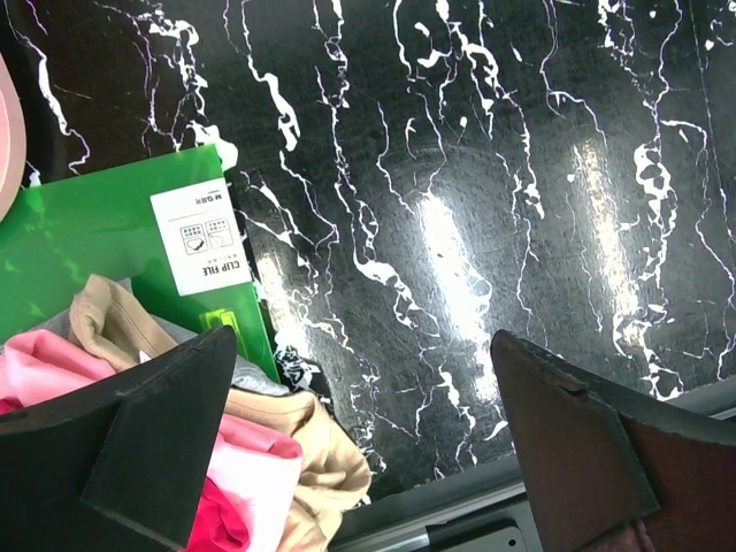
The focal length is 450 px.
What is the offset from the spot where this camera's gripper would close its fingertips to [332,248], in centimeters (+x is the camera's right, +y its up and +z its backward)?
(-2.4, 4.2, -17.3)

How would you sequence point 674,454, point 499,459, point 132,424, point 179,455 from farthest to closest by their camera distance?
point 499,459 > point 179,455 > point 132,424 > point 674,454

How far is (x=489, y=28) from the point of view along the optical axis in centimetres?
30.8

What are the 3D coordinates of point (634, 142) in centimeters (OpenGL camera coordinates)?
(19.5, 10.2, -32.8)

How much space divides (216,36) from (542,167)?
0.797 ft

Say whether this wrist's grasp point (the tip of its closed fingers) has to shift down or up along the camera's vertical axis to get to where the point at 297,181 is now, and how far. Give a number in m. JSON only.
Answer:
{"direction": "up", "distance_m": 0.089}

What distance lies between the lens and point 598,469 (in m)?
0.082

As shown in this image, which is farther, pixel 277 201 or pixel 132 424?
pixel 277 201

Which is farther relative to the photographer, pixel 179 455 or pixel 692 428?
pixel 179 455

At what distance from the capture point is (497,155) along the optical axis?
322mm

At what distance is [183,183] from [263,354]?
0.129 metres

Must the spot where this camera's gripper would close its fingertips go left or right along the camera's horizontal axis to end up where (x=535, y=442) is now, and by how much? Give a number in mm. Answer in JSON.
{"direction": "right", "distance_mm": 44}

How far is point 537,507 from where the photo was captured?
110 mm

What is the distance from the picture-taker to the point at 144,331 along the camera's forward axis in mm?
281

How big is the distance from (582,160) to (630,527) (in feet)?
1.006

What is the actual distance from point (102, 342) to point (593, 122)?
36.1 centimetres

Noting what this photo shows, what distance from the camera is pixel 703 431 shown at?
6.6 centimetres

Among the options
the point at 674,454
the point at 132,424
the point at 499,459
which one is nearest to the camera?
the point at 674,454

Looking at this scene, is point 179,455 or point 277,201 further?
point 277,201

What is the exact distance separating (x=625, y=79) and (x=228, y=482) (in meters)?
0.378

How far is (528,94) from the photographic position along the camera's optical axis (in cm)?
31.7

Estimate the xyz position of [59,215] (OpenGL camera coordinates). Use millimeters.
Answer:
(-211, 44, -302)

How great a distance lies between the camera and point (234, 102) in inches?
11.91

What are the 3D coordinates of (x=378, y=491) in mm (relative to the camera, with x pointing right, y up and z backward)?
(7, -167, -353)

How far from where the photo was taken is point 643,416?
0.076 m

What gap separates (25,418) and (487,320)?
0.305m

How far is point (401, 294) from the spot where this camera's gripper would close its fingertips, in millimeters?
184
